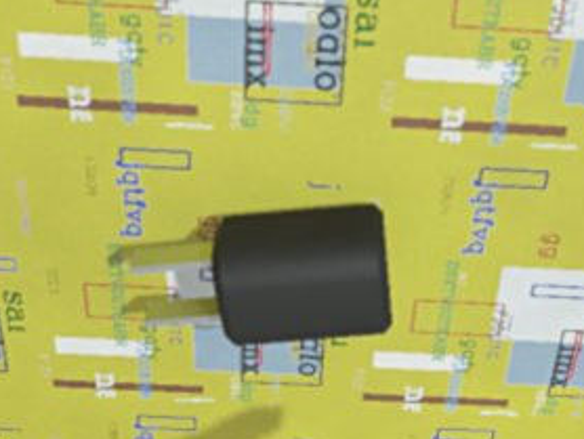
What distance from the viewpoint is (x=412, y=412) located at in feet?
0.759

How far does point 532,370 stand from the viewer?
0.224m

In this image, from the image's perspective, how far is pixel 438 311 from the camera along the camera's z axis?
8.50 inches

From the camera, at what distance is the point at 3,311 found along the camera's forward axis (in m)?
0.219

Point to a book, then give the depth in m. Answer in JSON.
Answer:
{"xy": [320, 17], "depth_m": 0.183}

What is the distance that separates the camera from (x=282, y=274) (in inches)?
7.38

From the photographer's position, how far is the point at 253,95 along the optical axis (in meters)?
0.191

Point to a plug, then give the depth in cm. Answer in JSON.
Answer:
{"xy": [284, 276], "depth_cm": 18.7}
